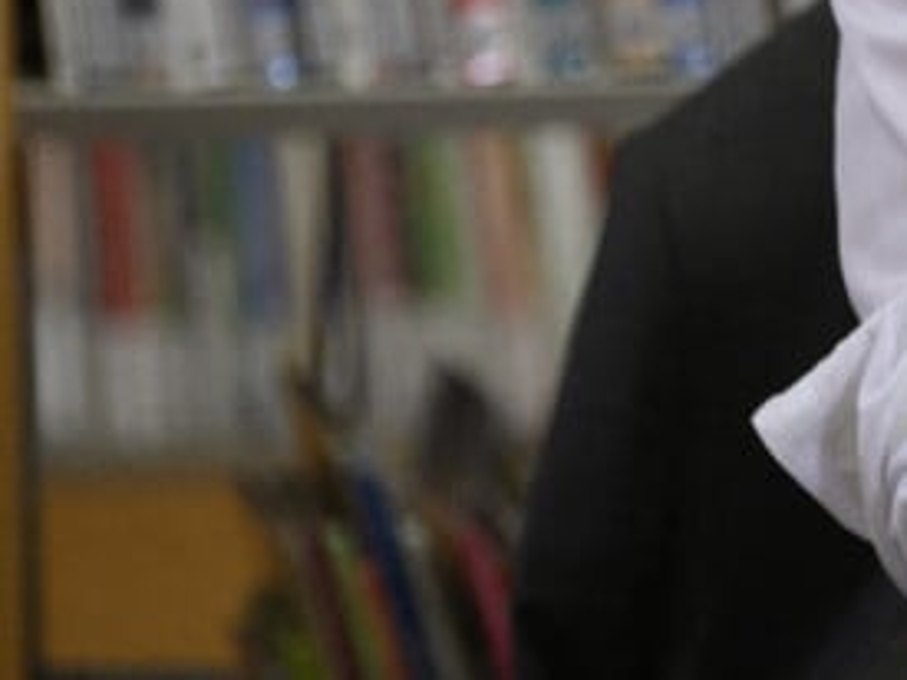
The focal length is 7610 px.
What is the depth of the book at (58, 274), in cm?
378.3
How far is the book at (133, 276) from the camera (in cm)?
380.0
